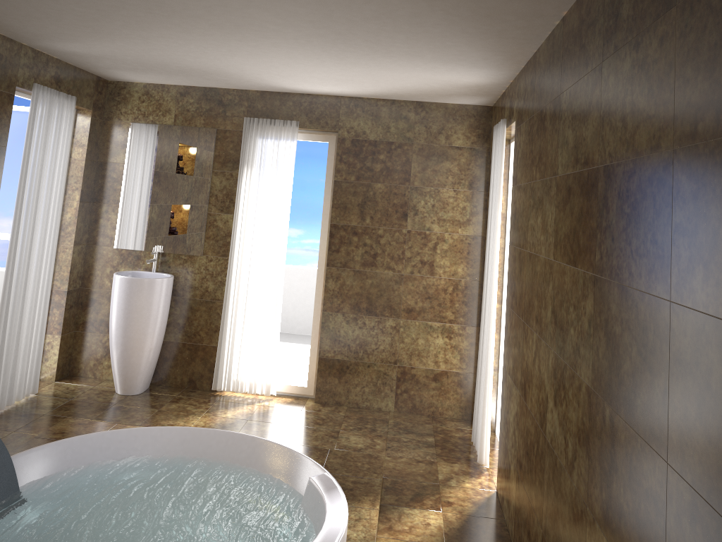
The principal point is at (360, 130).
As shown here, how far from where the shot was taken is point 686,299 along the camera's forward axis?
1.34 meters

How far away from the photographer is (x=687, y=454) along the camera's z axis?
1.29 meters

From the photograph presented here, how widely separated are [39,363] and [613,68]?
4.52m

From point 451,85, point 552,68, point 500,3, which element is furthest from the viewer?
point 451,85

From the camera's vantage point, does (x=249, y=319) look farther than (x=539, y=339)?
Yes

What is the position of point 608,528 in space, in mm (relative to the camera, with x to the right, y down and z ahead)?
(697, 1120, 1718)

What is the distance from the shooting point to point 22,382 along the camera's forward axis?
4.34m

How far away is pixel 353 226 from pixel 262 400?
1.54 m

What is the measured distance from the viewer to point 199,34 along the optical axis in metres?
3.55

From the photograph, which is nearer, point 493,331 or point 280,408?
point 493,331

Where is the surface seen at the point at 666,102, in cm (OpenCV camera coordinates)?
(76, -7, 152)

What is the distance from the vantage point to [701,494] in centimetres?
122

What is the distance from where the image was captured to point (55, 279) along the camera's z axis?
497 centimetres

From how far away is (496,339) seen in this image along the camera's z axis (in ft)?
15.2

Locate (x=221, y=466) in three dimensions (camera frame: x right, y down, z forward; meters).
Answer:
(-0.78, 1.88, 3.41)

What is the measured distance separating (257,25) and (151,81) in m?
2.33

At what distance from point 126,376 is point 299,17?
3269 mm

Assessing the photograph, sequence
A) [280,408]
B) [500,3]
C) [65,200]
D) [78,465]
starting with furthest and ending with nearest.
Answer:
1. [65,200]
2. [280,408]
3. [78,465]
4. [500,3]

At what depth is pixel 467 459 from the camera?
401 cm

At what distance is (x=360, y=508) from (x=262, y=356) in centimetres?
210

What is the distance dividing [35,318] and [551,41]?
408cm

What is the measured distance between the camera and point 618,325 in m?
1.75
